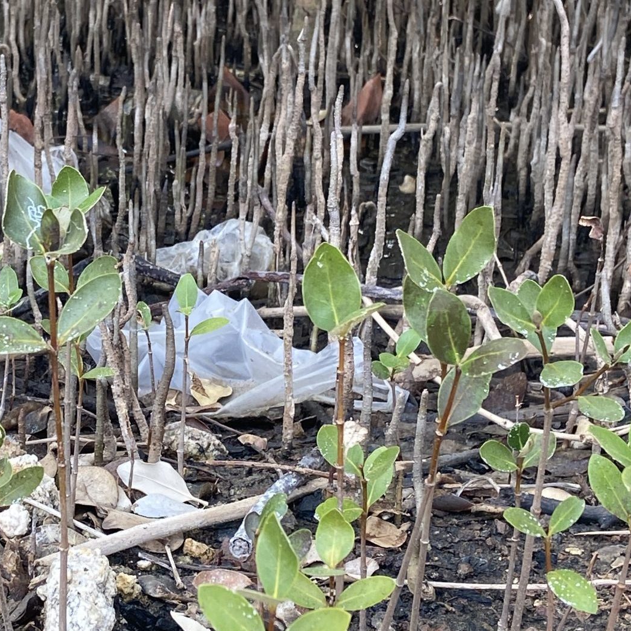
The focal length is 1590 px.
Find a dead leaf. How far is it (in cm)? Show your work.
Position in the image: (156, 480)
Edge pixels: (117, 466), (206, 502)
Size in pixels = sqrt((206 - 117)^2 + (502 - 466)^2) = 96 px
Real size ≈ 6.2 cm
Distance from the camera = focal length * real size / size in pixels = 1590 * 6.2 / 96 = 102.7 cm
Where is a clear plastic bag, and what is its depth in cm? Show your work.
Position in the image: (247, 359)
Edge pixels: (95, 332), (405, 393)
Size in pixels = sqrt((405 - 95)^2 + (393 - 332)^2) = 316 px
Real size ≈ 24.5 cm
Distance from the camera = focal length * real size / size in pixels = 1590 * 24.5 / 316 = 123.3 cm
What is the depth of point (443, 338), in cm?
71.5
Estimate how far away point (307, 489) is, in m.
1.022
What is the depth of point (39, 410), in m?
1.153
